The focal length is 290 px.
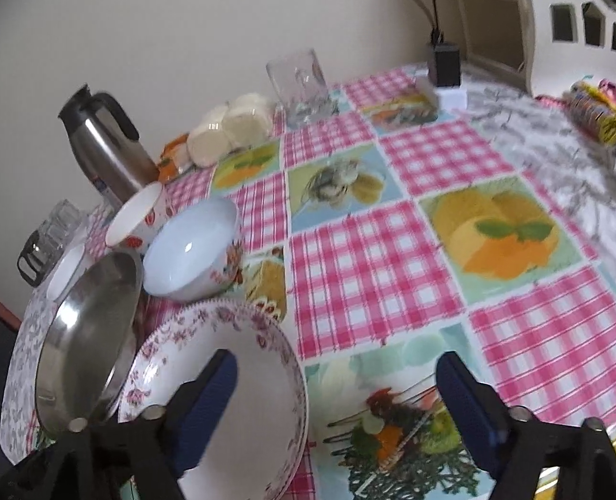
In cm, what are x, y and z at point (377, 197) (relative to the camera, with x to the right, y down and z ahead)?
(6.7, -5.2, 27.5)

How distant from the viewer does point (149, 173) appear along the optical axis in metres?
0.500

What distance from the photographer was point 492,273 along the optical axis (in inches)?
7.20

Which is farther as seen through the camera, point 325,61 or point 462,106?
point 325,61

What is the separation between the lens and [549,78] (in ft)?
0.949

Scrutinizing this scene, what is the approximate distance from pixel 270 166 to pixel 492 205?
276mm

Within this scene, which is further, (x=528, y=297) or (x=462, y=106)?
(x=462, y=106)

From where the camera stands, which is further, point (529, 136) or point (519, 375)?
point (529, 136)

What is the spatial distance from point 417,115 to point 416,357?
32.4 cm

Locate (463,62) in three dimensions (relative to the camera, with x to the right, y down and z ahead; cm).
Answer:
(31.5, -41.0, 46.5)

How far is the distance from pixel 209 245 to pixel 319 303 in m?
0.139

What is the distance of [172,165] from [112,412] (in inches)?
16.54

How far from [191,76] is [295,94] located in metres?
0.291

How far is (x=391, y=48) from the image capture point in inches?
20.01

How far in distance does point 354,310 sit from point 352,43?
0.568 m

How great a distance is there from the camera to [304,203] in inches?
12.12

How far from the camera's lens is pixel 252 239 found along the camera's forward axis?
0.995 ft

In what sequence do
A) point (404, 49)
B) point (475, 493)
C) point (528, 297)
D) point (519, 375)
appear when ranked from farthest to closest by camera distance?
1. point (404, 49)
2. point (528, 297)
3. point (519, 375)
4. point (475, 493)

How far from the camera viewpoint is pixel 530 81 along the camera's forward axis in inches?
11.91

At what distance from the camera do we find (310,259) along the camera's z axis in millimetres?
255

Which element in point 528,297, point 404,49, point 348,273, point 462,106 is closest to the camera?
point 528,297

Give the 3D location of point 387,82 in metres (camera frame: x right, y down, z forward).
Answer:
(0.138, -0.314, 0.464)

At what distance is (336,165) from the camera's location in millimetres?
332
